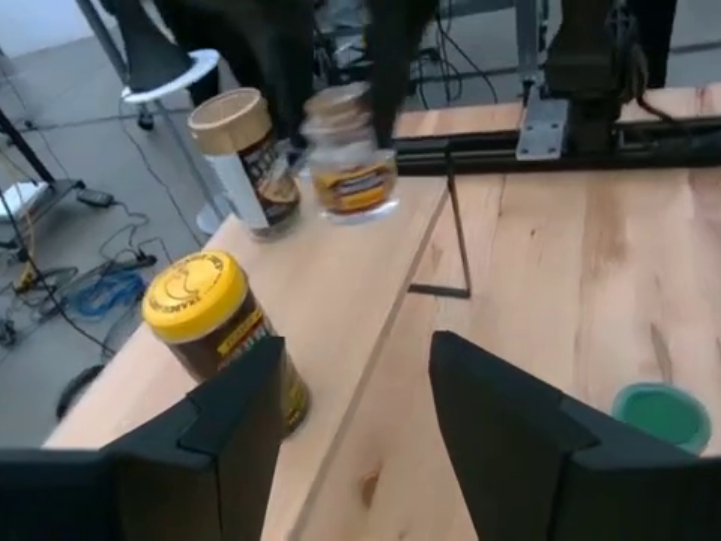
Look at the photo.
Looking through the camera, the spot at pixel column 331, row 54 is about 2913 millimeters away.
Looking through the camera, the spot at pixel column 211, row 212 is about 2244 millimeters away.
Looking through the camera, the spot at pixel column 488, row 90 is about 2365 millimeters away.
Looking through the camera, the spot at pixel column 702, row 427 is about 268 millimeters away.
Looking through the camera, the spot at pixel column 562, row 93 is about 558 millimeters away.
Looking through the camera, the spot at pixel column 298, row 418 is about 271 millimeters away.
